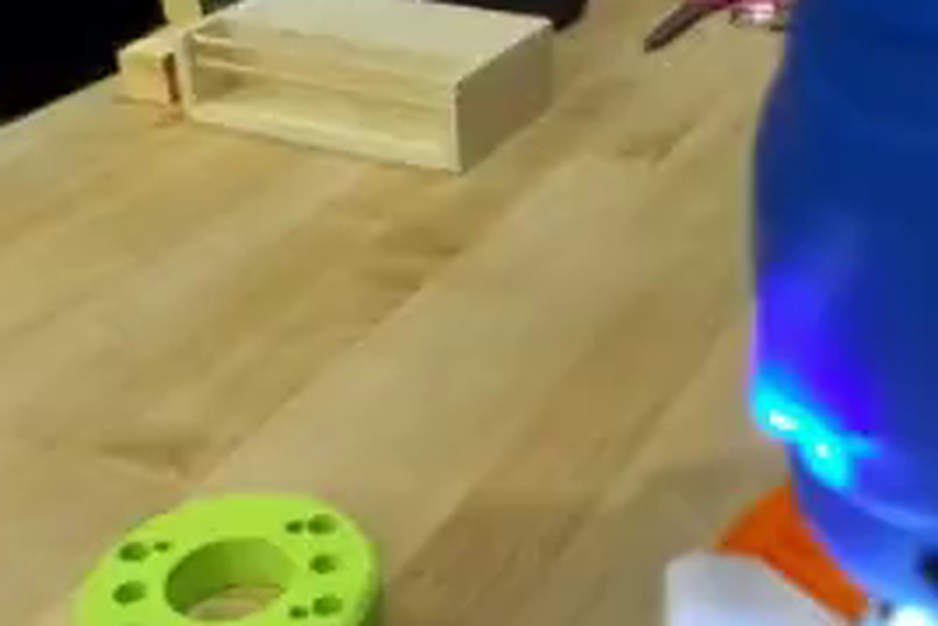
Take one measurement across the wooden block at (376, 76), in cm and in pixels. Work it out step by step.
Actual size ~ 21.1 cm
Edge pixels: (185, 48), (548, 102)
Size in the image = sqrt((548 - 185)**2 + (102 - 48)**2) = 367 px
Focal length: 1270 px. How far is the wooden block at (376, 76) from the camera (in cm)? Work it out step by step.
Depth = focal length * actual size / size in the image = 1270 * 21.1 / 367 = 73.0 cm
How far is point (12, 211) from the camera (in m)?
0.642
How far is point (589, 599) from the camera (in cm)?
40.8
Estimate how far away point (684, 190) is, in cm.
66.4
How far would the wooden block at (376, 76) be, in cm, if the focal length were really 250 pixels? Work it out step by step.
Depth = focal length * actual size / size in the image = 250 * 21.1 / 367 = 14.4 cm
